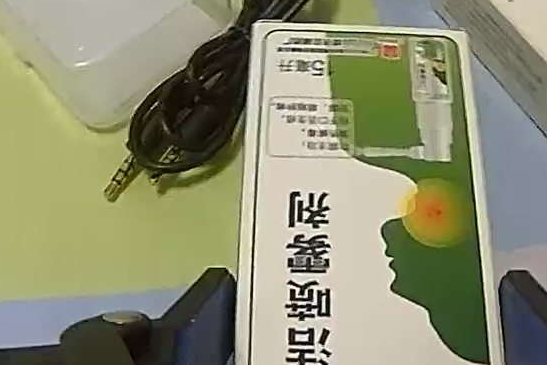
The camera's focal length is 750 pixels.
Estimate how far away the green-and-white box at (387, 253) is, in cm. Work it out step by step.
Actual size: about 5.0 cm
Endpoints: (239, 252), (491, 255)
Apparent size = sqrt((491 - 239)^2 + (255 - 252)^2) = 252 px
Distance = focal length * actual size / apparent size = 750 * 5.0 / 252 = 14.9 cm
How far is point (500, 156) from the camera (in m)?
0.21
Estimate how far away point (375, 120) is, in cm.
16.6
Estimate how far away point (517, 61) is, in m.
0.21
